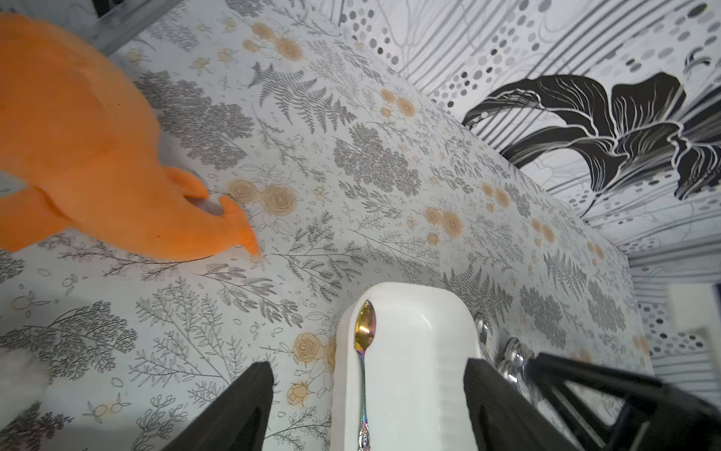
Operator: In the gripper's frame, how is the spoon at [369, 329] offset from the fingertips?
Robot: Right by 0.5 cm, down by 14.2 cm and forward by 14.8 cm.
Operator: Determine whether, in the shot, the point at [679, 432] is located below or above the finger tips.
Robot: Below.
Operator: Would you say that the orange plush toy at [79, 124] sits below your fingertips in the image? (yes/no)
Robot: No.
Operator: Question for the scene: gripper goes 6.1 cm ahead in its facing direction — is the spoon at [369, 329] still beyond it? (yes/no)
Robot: Yes.
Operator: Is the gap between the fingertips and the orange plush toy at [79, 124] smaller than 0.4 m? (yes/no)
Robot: Yes.
